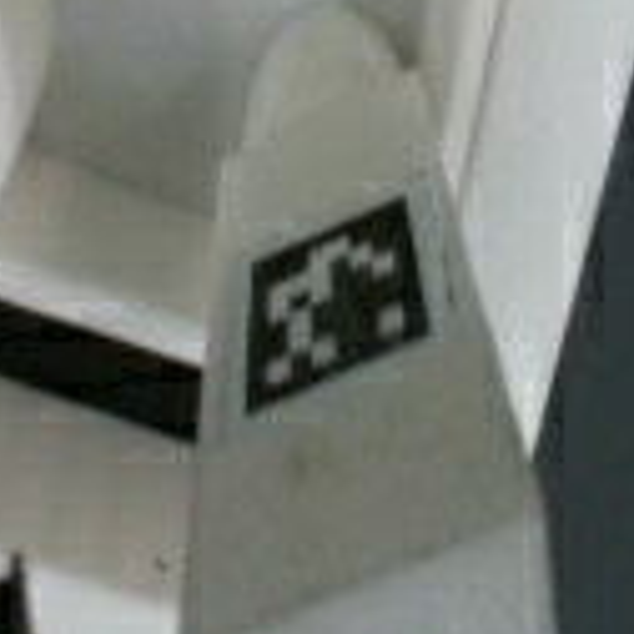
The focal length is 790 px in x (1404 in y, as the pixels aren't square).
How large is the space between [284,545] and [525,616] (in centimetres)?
2.1

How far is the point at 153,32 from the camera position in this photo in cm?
14.3

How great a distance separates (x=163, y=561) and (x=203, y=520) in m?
0.073

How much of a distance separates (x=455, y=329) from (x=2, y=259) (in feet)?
0.263

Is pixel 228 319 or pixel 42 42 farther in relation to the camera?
pixel 42 42

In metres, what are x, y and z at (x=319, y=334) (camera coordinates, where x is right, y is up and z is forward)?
(0.000, -0.001, 0.090)

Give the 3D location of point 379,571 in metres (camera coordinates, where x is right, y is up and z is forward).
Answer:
(0.005, -0.012, 0.068)

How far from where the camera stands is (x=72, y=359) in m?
0.161

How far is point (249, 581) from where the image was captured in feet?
0.237

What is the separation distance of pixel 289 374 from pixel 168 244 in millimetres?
65

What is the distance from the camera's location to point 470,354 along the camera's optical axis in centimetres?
8.0

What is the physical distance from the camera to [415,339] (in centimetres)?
8.4

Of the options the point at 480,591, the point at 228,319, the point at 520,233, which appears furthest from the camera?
the point at 520,233

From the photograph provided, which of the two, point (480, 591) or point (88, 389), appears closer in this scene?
point (480, 591)

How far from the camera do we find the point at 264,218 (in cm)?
10.9

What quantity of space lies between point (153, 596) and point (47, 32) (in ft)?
0.196

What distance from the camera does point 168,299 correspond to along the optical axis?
0.452ft

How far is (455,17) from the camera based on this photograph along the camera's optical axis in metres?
0.126

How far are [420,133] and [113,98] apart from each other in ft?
0.213

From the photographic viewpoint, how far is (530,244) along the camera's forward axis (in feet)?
0.422

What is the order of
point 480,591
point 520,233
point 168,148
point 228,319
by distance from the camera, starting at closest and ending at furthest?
1. point 480,591
2. point 228,319
3. point 520,233
4. point 168,148

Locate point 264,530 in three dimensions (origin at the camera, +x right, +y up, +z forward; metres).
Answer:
(-0.005, -0.011, 0.075)

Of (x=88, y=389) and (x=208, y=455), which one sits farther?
(x=88, y=389)
